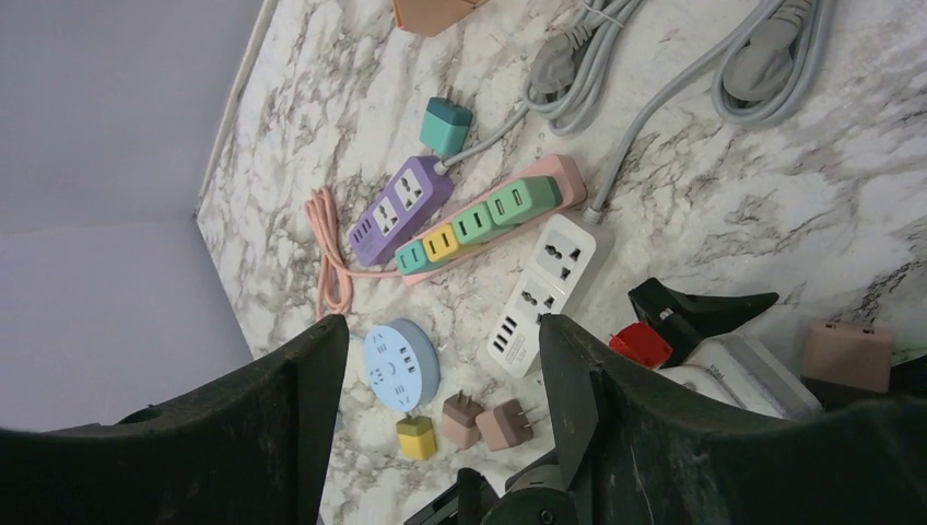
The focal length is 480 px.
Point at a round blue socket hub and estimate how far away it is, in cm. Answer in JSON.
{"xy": [400, 358], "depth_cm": 55.2}
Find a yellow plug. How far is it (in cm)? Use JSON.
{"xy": [413, 429], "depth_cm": 56.7}
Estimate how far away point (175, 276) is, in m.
0.941
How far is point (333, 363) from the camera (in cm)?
13.0
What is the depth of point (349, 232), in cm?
62.6
